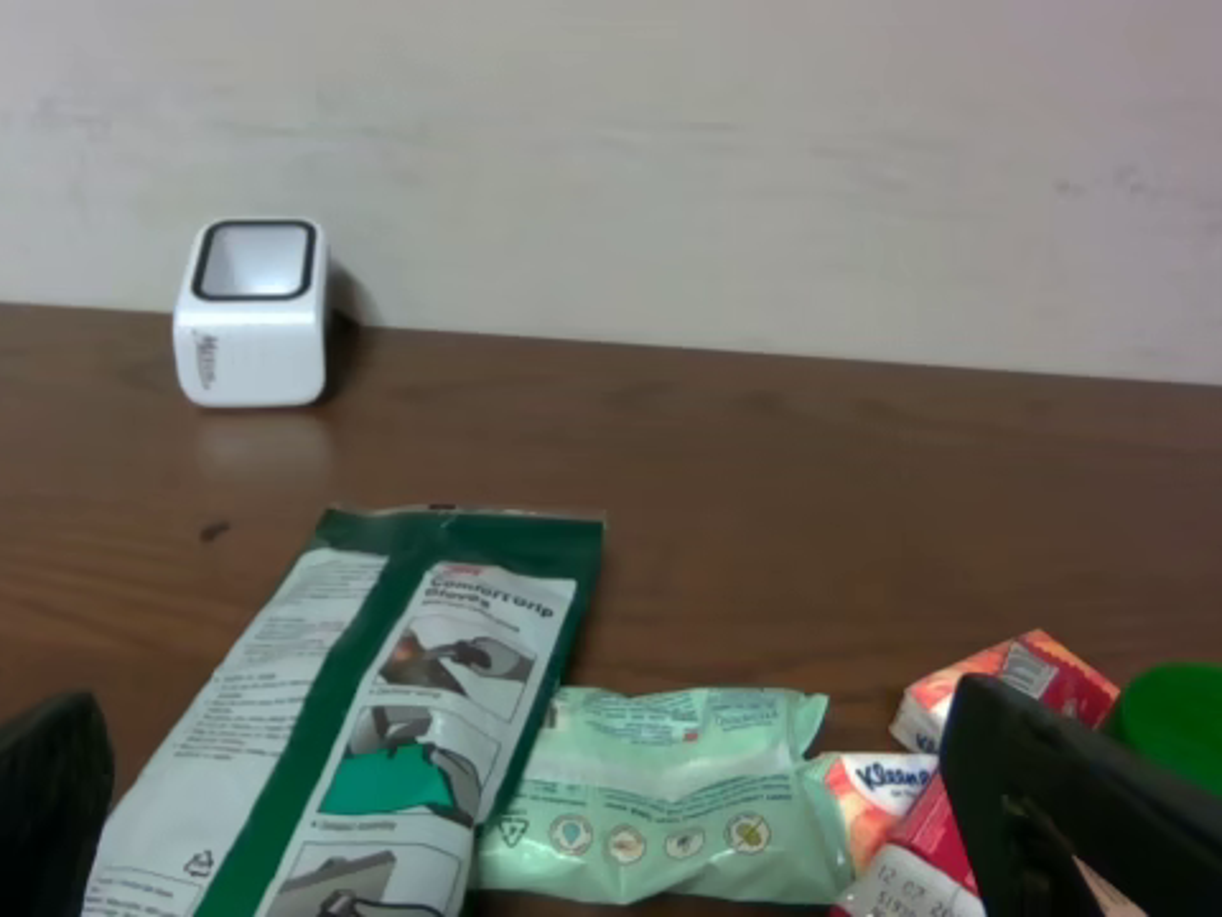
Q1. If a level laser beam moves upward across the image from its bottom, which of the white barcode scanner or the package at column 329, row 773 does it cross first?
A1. The package.

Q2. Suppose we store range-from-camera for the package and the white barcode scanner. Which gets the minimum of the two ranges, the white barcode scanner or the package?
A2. The package.

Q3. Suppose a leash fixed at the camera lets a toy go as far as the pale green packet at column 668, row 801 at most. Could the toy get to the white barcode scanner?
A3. No.

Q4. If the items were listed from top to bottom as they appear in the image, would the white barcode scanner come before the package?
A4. Yes.

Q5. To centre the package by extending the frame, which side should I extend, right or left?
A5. Left.

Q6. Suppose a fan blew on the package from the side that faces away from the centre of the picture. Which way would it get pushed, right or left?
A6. Right.

